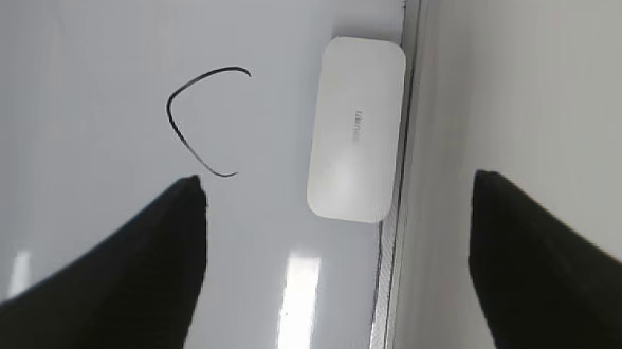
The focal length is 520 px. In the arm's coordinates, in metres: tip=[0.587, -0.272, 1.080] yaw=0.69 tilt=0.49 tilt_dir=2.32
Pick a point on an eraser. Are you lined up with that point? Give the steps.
Eraser: at (357, 130)
Spot straight below the gripper: (340, 158)
Offset right in the picture ≈ 0.013 m
Offset up in the picture ≈ 0.022 m
Picture right, in the arm's axes = (cos(yaw), sin(yaw)) = (cos(0.69), sin(0.69)) = (0.771, 0.637)
Picture up, in the arm's axes = (-sin(yaw), cos(yaw)) = (-0.637, 0.771)
Move = offset right · picture right + offset up · picture up = 0.013 · (0.771, 0.637) + 0.022 · (-0.637, 0.771) = (-0.004, 0.025) m
Target = tip + move = (0.587, -0.272) + (-0.004, 0.025) = (0.583, -0.247) m
Distance to move = √((-0.004)² + 0.025²) = 0.025 m
Lined up (within 0.02 m)? 0.025 ≥ 0.02, so no
